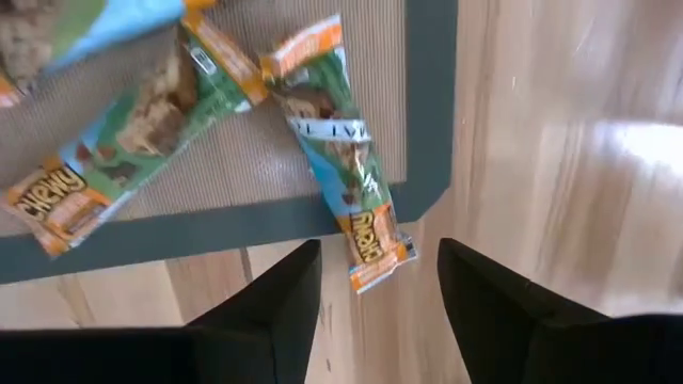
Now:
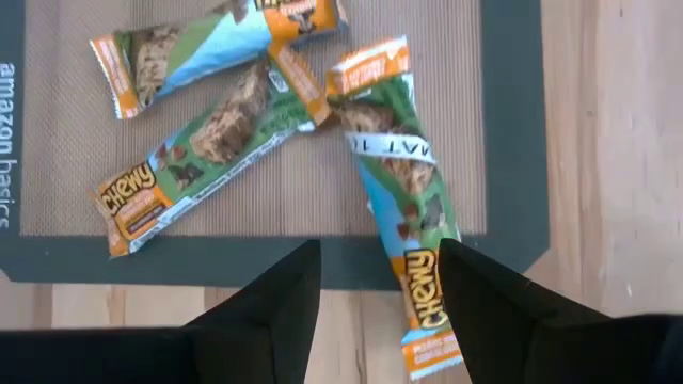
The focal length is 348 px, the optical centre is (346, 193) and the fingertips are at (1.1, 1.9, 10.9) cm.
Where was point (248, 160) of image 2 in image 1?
[184, 145]
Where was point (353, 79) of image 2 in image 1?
[290, 62]
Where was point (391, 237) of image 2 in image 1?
[337, 203]
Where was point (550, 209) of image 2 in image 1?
[451, 157]
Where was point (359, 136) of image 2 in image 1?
[301, 120]
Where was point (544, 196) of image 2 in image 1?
[448, 147]
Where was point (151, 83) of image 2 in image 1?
[32, 70]
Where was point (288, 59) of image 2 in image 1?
[211, 34]
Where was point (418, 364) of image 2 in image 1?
[361, 284]
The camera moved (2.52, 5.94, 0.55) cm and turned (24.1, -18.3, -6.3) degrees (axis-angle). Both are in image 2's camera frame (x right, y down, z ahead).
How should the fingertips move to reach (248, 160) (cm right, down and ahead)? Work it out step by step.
Match in image 1: (184, 145)
Lens distortion: small
Without the rotation = (184, 145) rotated by (-24.1, 18.3, 6.3) degrees = (302, 282)
Parallax in y = 282 - 160 = 122 px
Pixels from centre = 282 - 193 = 89 px
Depth = (focal length * move down - pixels from centre * move ahead) / parallax = (348 * 5.94 - 89 * 0.55) / 122 = (2067.12 - 48.95) / 122 = 2018.17 / 122 = 16.5 cm
Right of the camera = (x - centre x) * depth / focal length = (248 - 346) * 16.5 / 348 = -4.6 cm
Down from the camera = (y - centre y) * depth / focal length = (160 - 193) * 16.5 / 348 = -1.6 cm
Offset = (right, down, depth) - fingertips = (-4.6, -1.6, 16.5) - (1.1, 1.9, 10.9) = (-5.7, -3.5, 5.6) cm
Would the fingertips close on that exact spot? no
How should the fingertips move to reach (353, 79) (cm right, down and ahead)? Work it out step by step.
Match in image 1: (290, 62)
Lens distortion: small
Without the rotation = (290, 62) rotated by (-24.1, 18.3, 6.3) degrees = (410, 216)
Parallax in y = 216 - 79 = 137 px
Pixels from centre = 216 - 193 = 23 px
Depth = (focal length * move down - pixels from centre * move ahead) / parallax = (348 * 5.94 - 23 * 0.55) / 137 = (2067.12 - 12.65) / 137 = 2054.47 / 137 = 15.0 cm
Right of the camera = (x - centre x) * depth / focal length = (353 - 346) * 15.0 / 348 = 0.3 cm
Down from the camera = (y - centre y) * depth / focal length = (79 - 193) * 15.0 / 348 = -4.9 cm
Offset = (right, down, depth) - fingertips = (0.3, -4.9, 15.0) - (1.1, 1.9, 10.9) = (-0.8, -6.8, 4.1) cm
Would the fingertips close on that exact spot? no
